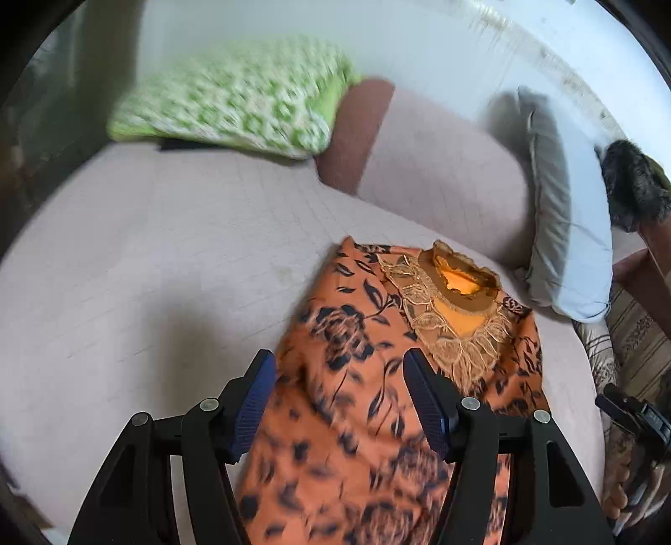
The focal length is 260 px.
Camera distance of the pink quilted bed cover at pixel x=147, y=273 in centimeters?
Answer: 29.5
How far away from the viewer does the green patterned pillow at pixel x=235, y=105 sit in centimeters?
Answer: 33.8
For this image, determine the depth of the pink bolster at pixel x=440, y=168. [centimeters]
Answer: 44.4
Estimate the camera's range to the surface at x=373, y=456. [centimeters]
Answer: 24.0
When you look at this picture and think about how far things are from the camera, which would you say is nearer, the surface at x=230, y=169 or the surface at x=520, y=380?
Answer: surface at x=520, y=380
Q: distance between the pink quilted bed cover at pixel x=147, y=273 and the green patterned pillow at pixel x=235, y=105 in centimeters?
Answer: 29.8
